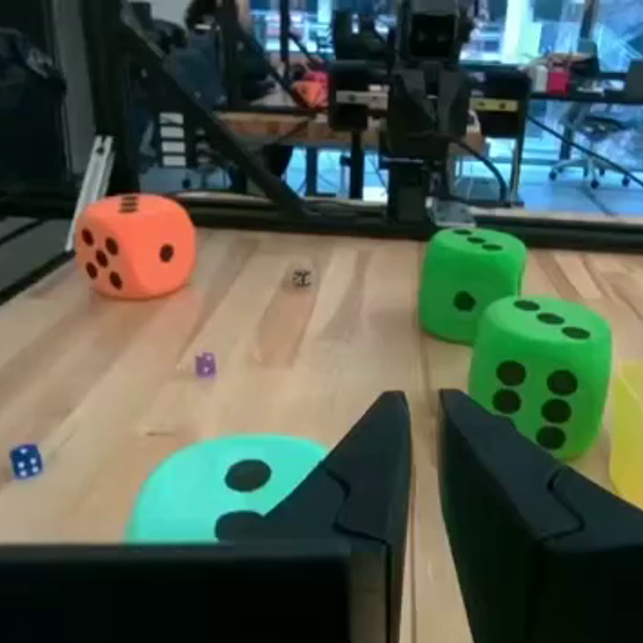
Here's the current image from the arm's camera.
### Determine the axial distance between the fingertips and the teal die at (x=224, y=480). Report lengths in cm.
That'd be 9.4 centimeters.

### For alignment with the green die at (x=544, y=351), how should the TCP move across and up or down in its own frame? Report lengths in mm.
It's 83 millimeters to the right and 76 millimeters down in the gripper's frame.

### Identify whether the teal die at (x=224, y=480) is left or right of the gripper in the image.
My answer: left.

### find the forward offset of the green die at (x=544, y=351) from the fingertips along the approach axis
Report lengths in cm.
Something like 21.5 centimeters.

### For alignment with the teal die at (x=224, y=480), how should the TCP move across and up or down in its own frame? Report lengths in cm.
The alignment correction needed for the teal die at (x=224, y=480) in the tool frame is 6.9 centimeters to the left and 7.8 centimeters down.

